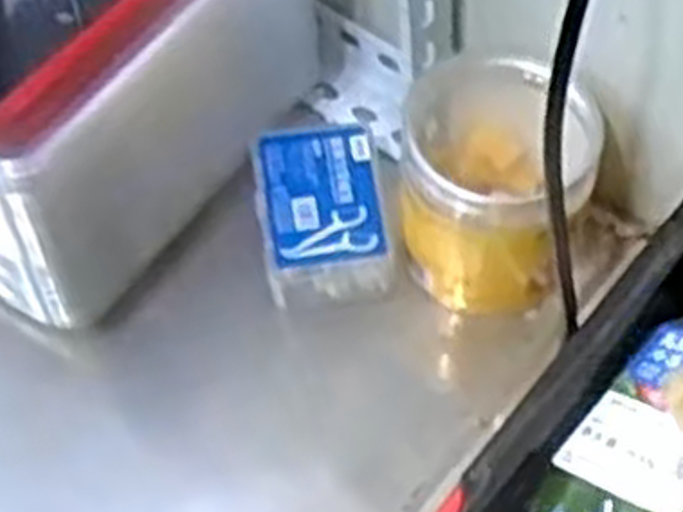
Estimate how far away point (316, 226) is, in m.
0.614
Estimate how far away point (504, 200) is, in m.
0.567
